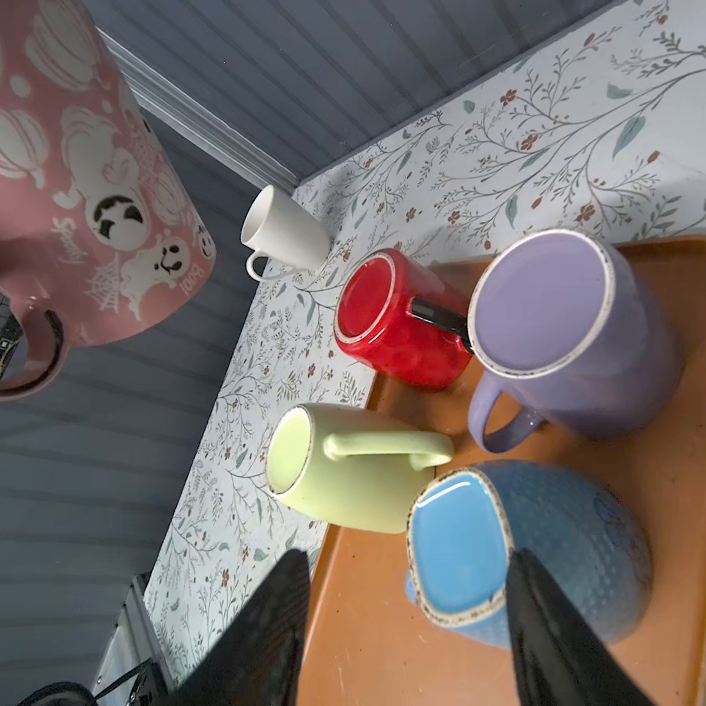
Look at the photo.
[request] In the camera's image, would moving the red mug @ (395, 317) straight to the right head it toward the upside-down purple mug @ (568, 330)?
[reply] yes
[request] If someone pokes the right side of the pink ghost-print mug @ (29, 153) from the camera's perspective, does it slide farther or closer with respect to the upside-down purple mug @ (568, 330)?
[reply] farther
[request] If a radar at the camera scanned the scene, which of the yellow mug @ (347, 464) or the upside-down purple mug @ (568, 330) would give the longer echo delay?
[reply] the yellow mug
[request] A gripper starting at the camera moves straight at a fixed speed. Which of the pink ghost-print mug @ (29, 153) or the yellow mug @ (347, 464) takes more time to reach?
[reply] the yellow mug
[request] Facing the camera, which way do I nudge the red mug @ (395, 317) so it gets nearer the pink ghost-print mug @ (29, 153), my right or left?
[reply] right
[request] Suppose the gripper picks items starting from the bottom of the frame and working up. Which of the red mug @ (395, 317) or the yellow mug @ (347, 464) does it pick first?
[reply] the yellow mug
